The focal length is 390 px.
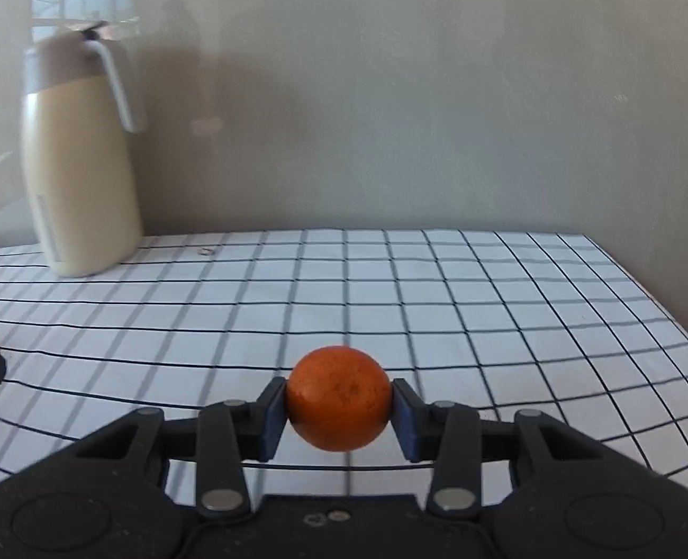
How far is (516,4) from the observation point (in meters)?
0.35

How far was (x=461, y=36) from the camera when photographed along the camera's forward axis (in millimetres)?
381

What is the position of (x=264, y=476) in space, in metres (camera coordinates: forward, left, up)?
(0.193, 0.043, -0.107)

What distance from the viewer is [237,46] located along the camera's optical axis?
38.8 cm

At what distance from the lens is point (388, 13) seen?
0.37 m

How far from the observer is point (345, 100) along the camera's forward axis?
16.64 inches

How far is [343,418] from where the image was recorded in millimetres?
120

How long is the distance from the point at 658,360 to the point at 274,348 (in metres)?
0.33

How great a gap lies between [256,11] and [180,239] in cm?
29.1

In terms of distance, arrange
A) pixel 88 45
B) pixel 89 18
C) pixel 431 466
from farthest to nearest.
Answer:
pixel 89 18
pixel 88 45
pixel 431 466

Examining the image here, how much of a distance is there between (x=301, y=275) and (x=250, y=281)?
0.05 metres

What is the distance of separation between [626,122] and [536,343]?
15.00 inches

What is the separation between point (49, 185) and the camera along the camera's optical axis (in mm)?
322

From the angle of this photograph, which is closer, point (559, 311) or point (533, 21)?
point (559, 311)

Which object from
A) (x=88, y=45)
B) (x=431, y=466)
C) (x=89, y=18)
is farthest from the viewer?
(x=89, y=18)

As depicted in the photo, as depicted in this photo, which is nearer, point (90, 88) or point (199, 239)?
point (90, 88)

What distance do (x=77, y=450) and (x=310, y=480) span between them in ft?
0.50

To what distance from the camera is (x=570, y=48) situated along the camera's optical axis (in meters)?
0.37

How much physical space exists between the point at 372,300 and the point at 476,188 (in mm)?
234

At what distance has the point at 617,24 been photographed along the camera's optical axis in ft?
1.14

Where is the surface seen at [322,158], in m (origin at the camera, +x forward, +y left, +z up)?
(0.456, 0.025, 0.145)

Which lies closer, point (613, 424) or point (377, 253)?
point (613, 424)

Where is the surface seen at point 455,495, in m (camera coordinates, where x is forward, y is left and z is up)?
(0.057, -0.019, -0.036)
